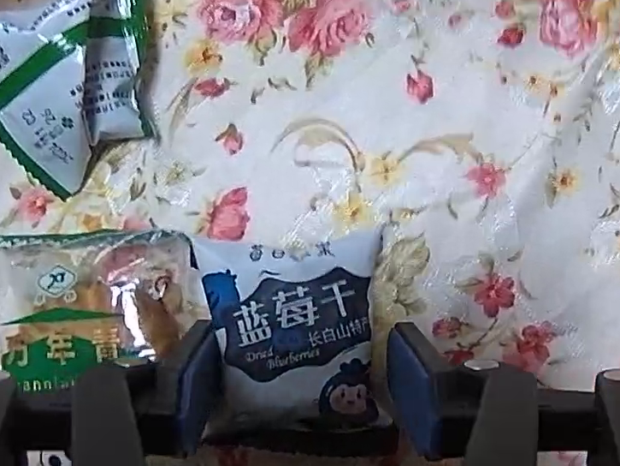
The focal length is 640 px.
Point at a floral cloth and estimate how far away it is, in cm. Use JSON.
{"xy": [535, 29], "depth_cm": 18.0}
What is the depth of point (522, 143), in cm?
17.1
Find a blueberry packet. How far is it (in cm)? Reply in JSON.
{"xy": [288, 312], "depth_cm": 14.5}
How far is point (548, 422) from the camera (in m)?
0.083
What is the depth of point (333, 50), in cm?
18.5
